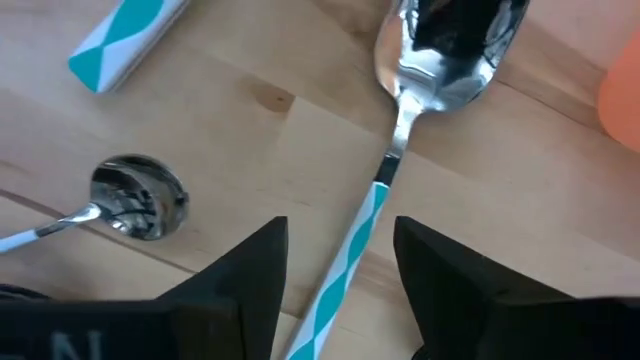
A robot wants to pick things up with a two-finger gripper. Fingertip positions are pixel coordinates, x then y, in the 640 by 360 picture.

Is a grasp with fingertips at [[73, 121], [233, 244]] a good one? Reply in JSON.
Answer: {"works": true}

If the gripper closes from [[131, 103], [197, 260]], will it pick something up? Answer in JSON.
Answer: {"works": true}

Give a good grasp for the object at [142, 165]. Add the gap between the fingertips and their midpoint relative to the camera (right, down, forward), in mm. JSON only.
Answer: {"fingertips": [[122, 236], [188, 137]], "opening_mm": 50, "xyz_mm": [-63, 5, 124]}

